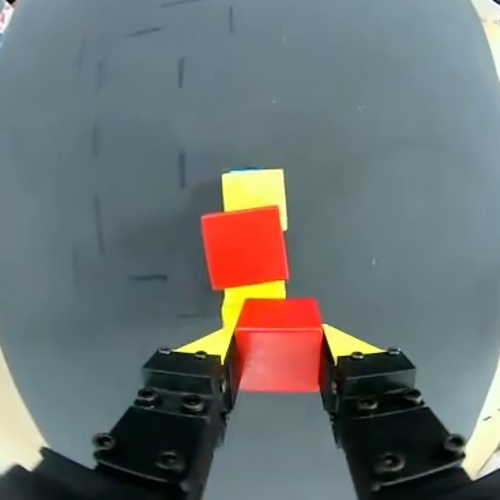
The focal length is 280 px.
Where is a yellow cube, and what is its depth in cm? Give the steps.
Pixel: (248, 189)
Opposite edges: (224, 200), (285, 200)
Apparent span = 285 - 224 = 61 px
True span ≈ 3.0 cm
Depth = focal length · true span / apparent span = 280 · 3.0 / 61 = 13.8 cm
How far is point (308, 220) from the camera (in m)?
0.228
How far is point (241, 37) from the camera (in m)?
0.215
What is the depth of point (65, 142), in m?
0.202
